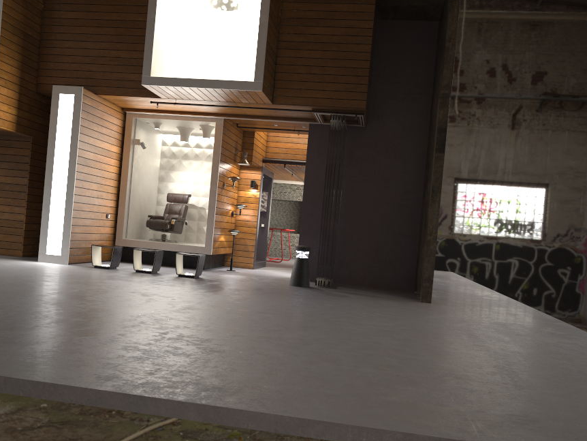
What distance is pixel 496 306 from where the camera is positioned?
32.3 ft

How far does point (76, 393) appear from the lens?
123 inches

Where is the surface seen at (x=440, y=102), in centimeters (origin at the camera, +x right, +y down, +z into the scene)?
(228, -182, 943)

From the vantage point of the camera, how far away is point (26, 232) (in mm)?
11073

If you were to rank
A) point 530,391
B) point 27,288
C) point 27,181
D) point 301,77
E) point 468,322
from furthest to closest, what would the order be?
1. point 27,181
2. point 301,77
3. point 468,322
4. point 27,288
5. point 530,391

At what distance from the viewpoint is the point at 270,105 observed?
10524 millimetres

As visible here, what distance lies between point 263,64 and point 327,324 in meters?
4.90

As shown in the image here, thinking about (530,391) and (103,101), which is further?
(103,101)

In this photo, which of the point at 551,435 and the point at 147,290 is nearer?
the point at 551,435

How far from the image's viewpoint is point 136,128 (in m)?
12.3

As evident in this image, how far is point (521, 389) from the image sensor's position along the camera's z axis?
4.01 meters

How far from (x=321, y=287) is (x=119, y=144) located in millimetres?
5025

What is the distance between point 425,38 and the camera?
37.7 ft

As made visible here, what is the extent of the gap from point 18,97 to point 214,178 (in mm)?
3753

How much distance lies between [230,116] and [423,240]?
14.4 ft

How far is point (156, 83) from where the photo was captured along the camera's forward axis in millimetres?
9748

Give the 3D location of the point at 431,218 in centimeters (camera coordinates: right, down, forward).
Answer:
(213, -3, 939)

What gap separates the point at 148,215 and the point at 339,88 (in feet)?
17.0

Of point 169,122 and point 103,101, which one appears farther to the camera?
point 169,122

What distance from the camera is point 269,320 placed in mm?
6033

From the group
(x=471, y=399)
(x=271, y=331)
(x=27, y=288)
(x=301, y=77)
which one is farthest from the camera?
(x=301, y=77)

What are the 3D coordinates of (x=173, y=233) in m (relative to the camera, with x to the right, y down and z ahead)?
(-2.74, 0.30, 13.66)

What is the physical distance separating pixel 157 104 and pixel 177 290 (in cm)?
418
